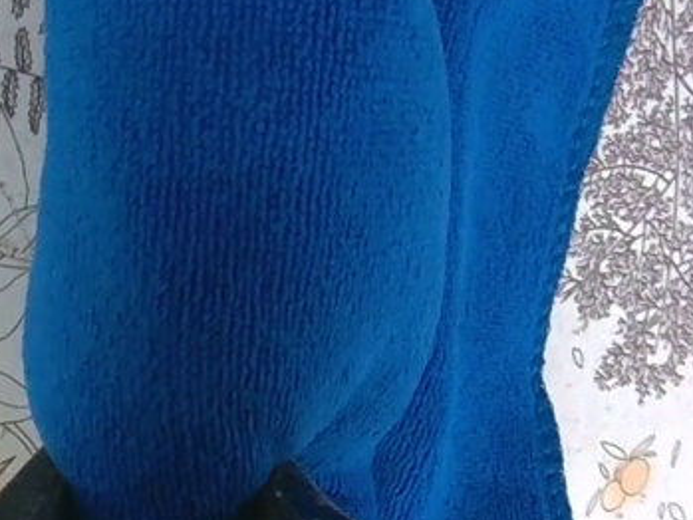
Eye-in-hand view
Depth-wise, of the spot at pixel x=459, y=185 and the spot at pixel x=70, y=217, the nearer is the spot at pixel x=70, y=217.
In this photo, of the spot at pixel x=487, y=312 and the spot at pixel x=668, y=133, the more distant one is the spot at pixel x=668, y=133.
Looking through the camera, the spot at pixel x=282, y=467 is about 0.12 metres away.
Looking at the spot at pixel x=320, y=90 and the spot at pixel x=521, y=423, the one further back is the spot at pixel x=521, y=423.
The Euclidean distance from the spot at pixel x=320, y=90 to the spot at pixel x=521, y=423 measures 0.09 metres.
